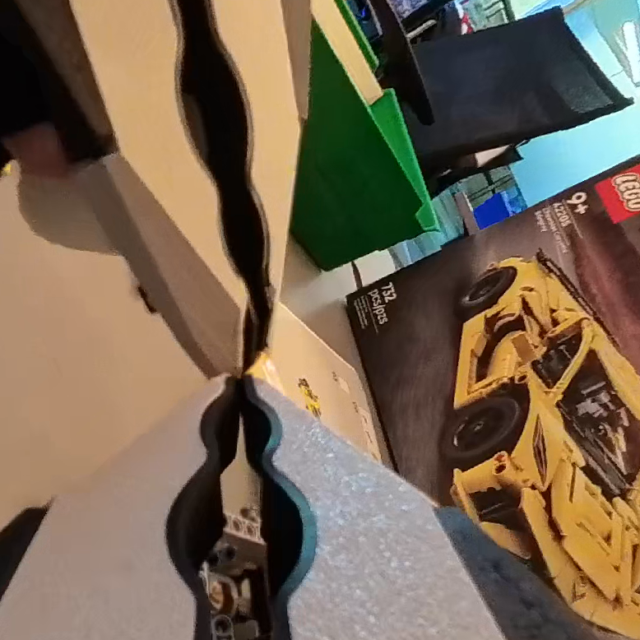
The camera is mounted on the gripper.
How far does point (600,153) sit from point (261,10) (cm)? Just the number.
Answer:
545.1
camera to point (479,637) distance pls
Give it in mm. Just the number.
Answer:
72
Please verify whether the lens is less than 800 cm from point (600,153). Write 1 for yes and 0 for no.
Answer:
1
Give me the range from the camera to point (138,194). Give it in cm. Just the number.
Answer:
13.9
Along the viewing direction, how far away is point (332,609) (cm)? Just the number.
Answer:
7.5
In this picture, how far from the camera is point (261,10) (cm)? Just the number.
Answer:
17.3
